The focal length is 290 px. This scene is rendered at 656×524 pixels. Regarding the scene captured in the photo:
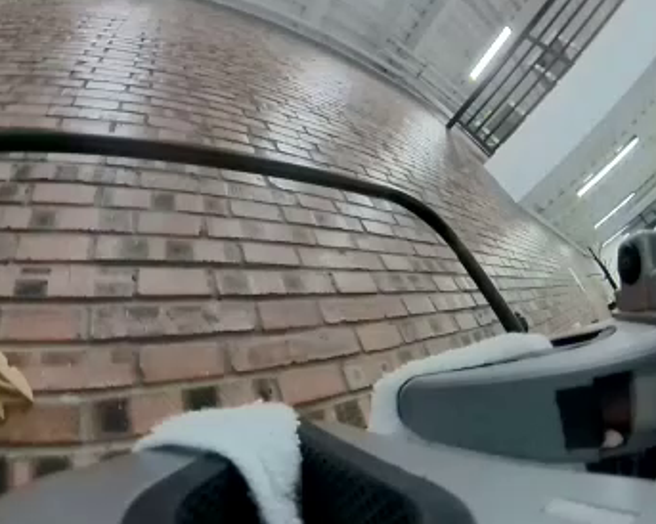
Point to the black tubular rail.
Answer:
(173, 153)

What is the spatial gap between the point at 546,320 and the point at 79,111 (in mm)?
1943

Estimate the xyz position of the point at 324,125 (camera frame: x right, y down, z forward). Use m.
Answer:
(-0.007, -0.573, 1.163)

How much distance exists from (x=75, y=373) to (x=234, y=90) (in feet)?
3.482

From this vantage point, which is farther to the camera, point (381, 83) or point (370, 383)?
point (381, 83)

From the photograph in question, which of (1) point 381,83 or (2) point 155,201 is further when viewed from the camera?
(1) point 381,83

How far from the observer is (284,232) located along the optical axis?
602 mm

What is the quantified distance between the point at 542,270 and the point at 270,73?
2.078 meters

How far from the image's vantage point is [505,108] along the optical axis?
3.377 m

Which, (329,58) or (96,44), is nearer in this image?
(96,44)

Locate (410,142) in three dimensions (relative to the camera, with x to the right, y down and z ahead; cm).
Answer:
(53.2, -76.3, 179.0)

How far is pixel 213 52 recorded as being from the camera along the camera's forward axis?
1194mm

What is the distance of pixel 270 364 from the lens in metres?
0.403

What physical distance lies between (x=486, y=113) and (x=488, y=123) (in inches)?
5.51

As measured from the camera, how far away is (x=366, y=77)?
9.591ft

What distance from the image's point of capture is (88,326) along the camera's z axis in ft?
0.956

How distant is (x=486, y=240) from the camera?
4.559 ft

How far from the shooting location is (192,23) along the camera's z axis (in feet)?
4.801
